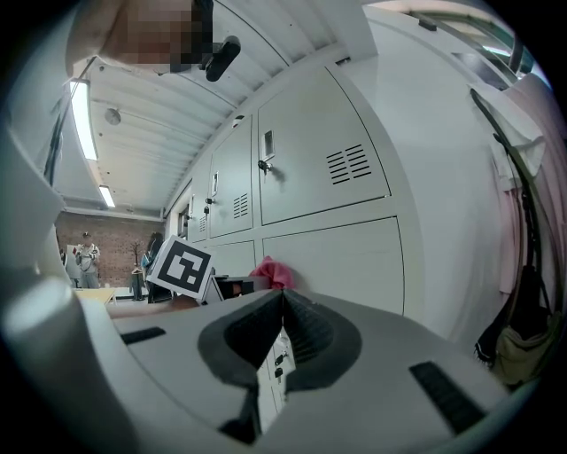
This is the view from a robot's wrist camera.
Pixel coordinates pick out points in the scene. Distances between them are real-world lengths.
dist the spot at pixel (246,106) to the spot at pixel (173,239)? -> 1615 mm.
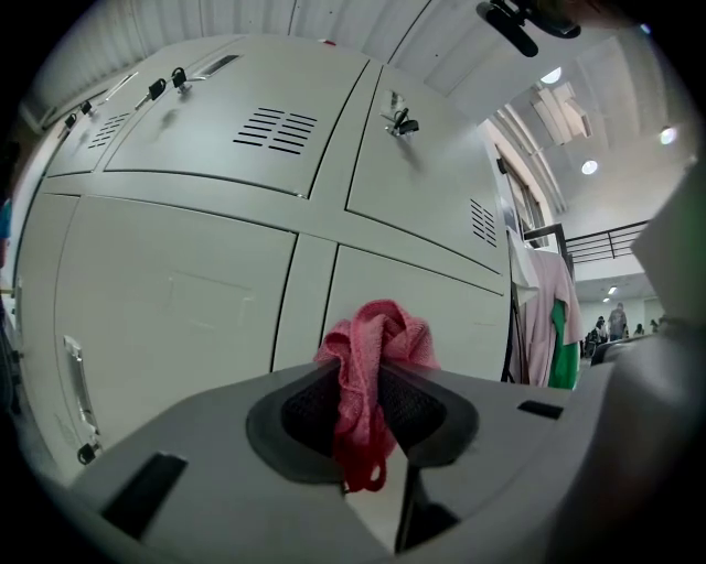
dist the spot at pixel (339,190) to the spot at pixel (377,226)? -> 46 mm.
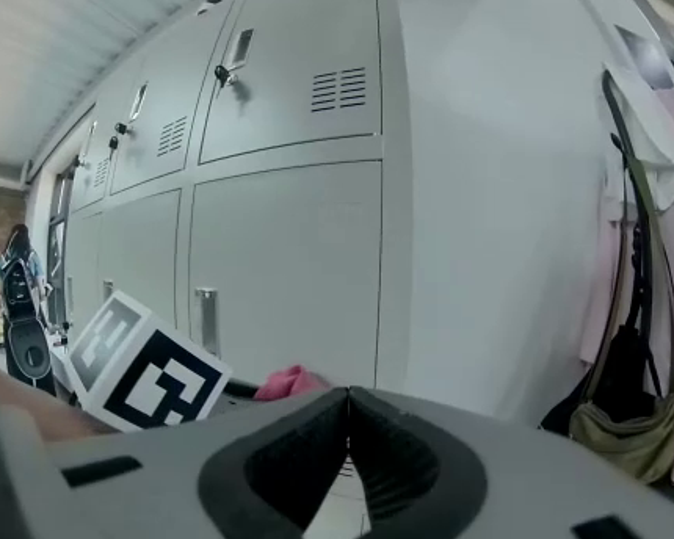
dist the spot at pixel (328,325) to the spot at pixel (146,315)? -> 173 mm.
